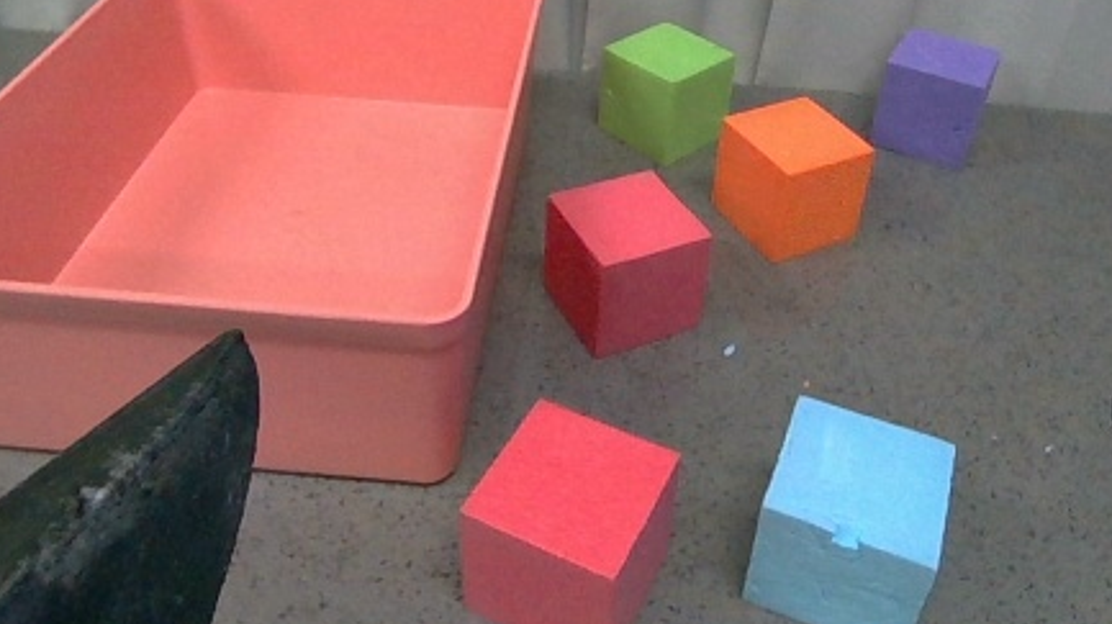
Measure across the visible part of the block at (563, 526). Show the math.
True size ≈ 7.4 cm
Edge pixels: (478, 485), (656, 571)
Apparent size = sqrt((656 - 478)^2 + (571 - 485)^2) = 198 px
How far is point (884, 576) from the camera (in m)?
0.351
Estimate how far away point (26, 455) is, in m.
0.429
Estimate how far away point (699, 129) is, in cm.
66.0
